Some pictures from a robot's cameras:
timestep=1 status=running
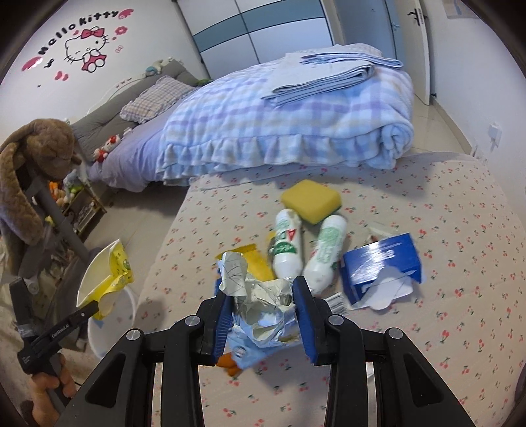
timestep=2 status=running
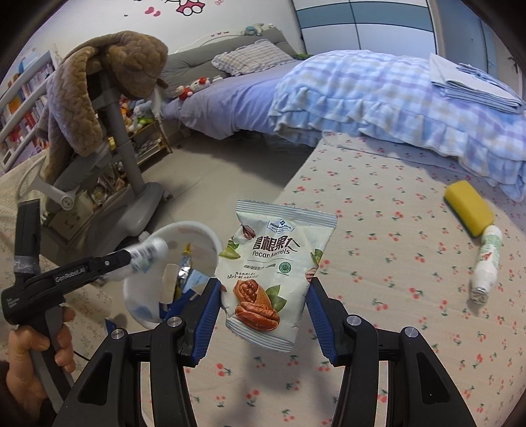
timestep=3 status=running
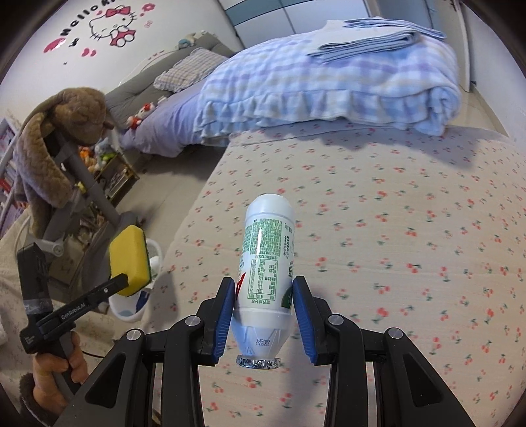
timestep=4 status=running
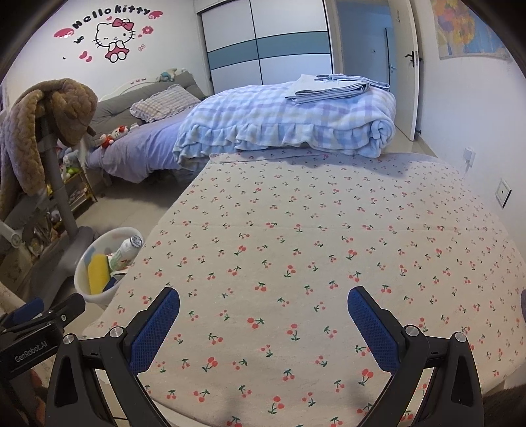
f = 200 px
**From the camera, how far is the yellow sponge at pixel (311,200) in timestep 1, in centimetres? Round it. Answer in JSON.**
{"estimate_cm": 30}

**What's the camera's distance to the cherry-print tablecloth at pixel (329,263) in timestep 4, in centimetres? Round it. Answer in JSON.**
{"estimate_cm": 25}

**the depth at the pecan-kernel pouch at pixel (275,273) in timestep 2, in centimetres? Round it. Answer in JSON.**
{"estimate_cm": 11}

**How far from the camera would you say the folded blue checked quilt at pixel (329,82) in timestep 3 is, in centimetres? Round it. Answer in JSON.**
{"estimate_cm": 26}

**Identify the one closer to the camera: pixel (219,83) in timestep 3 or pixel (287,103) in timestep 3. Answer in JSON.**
{"estimate": "pixel (287,103) in timestep 3"}

